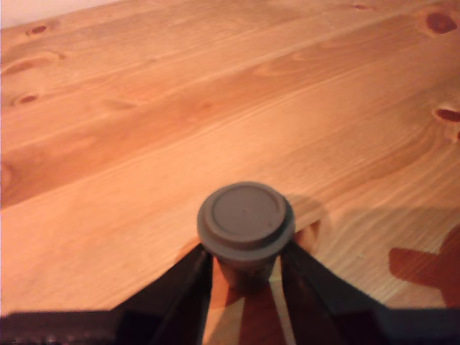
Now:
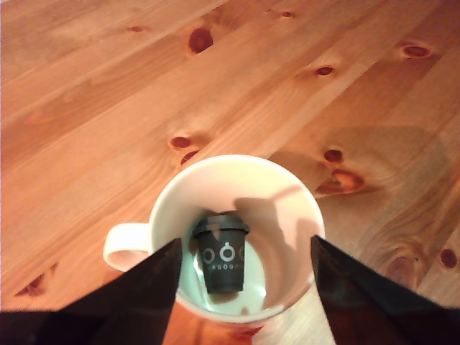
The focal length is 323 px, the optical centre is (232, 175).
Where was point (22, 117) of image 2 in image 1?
[251, 68]
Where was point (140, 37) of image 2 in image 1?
[367, 13]
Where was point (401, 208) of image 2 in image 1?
out of view
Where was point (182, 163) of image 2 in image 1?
[458, 138]
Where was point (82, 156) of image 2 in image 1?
[325, 112]
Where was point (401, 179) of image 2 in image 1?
out of view
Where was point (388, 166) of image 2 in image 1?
out of view
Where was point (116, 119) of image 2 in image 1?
[358, 82]
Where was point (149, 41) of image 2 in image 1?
[379, 18]
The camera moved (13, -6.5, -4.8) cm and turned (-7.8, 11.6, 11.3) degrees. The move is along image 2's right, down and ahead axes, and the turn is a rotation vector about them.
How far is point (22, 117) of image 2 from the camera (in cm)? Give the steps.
Match in image 1: (251, 68)
Lens distortion: small
With the camera's turn undone = (251, 68) rotated by (7.8, -11.6, -11.3) degrees = (157, 19)
Parallax in x = 157 - 22 = 135 px
Pixels from centre = 157 - 232 = -75 px
Depth = (focal length * move right - pixels from centre * move ahead) / parallax = (323 * 13 - (-75) * (-4.8)) / 135 = (4199 - 360) / 135 = 3839 / 135 = 28.4 cm
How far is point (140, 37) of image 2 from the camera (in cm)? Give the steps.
Match in image 1: (367, 13)
Lens distortion: small
With the camera's turn undone = (367, 13) rotated by (7.8, -11.6, -11.3) degrees = (265, -54)
Parallax in x = 265 - 140 = 125 px
Pixels from centre = 265 - 232 = 33 px
Depth = (focal length * move right - pixels from centre * move ahead) / parallax = (323 * 13 - 33 * (-4.8)) / 125 = (4199 - (-158.4)) / 125 = 4357.4 / 125 = 34.9 cm
